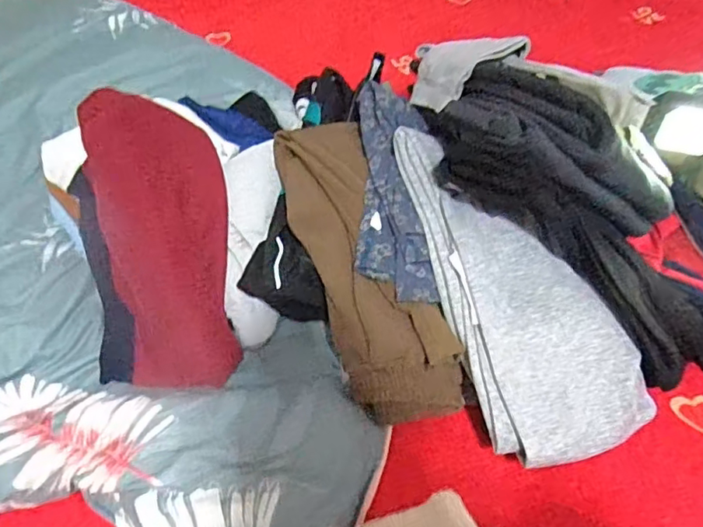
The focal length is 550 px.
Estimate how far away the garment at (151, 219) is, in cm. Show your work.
Endpoints: (143, 97), (173, 386)
Actual size ≈ 37.0 cm
Size in pixels = √((173 - 143)² + (386 - 97)²) = 291 px
Distance from the camera = focal length · actual size / size in pixels = 550 · 37.0 / 291 = 69.9 cm
